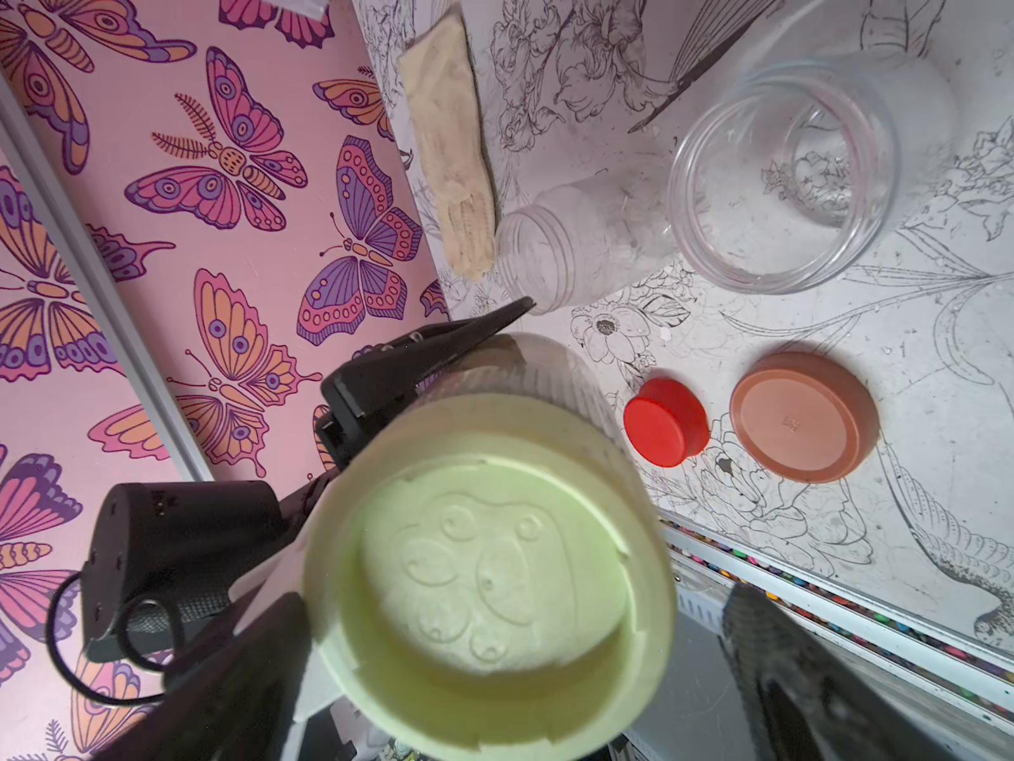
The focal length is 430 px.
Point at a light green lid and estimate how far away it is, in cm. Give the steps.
Pixel: (491, 588)
Edges: (305, 577), (670, 577)
Span in the image = 670 - 305 = 365 px
True span ≈ 7.1 cm
Depth = focal length × true span / span in the image = 430 × 7.1 / 365 = 8.4 cm
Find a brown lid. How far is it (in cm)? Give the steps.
Pixel: (803, 413)
Edges: (760, 463), (847, 371)
Span in the image = √((847 - 760)² + (463 - 371)²) = 127 px
True span ≈ 8.2 cm
Depth = focal length × true span / span in the image = 430 × 8.2 / 127 = 27.8 cm
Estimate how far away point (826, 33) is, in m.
0.214
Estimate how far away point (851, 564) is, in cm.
30.6
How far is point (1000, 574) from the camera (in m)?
0.240
